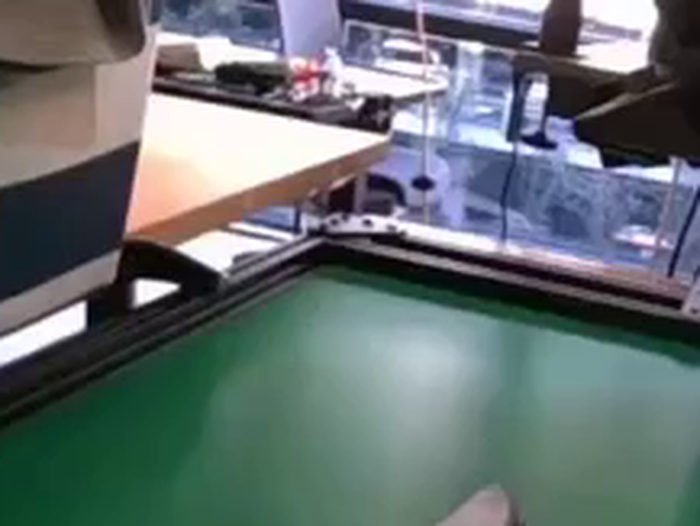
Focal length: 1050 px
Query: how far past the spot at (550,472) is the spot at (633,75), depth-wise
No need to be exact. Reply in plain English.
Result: Measured from the camera, the spot at (633,75) sits behind the spot at (550,472) by 9 centimetres.
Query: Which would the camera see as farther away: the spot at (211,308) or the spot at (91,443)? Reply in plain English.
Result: Seen from the camera, of the spot at (211,308) and the spot at (91,443) the further one is the spot at (211,308).
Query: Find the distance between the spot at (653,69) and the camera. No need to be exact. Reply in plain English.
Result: The distance between the lens and the spot at (653,69) is 60 centimetres.
